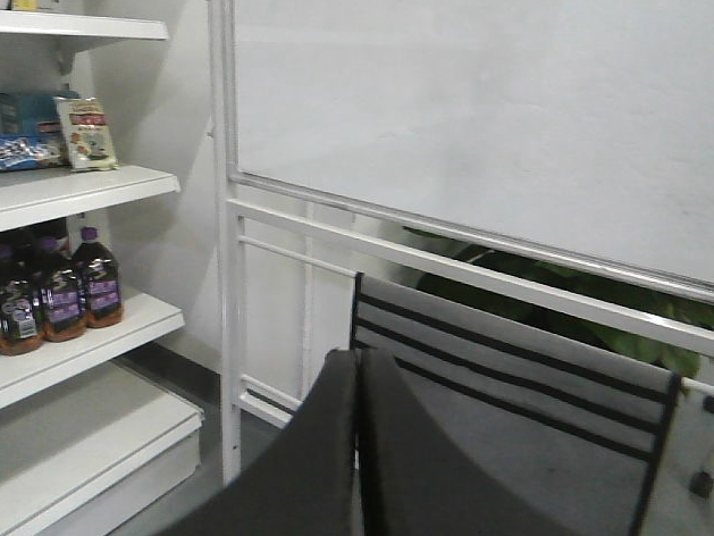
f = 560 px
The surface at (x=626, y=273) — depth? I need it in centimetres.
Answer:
62
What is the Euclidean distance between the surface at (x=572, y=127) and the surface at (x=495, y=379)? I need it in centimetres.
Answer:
33
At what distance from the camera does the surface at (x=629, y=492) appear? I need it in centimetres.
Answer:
67
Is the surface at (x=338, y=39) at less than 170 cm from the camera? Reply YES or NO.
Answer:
YES
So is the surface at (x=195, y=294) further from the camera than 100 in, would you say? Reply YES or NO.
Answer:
NO
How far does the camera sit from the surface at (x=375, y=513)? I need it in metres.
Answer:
0.07
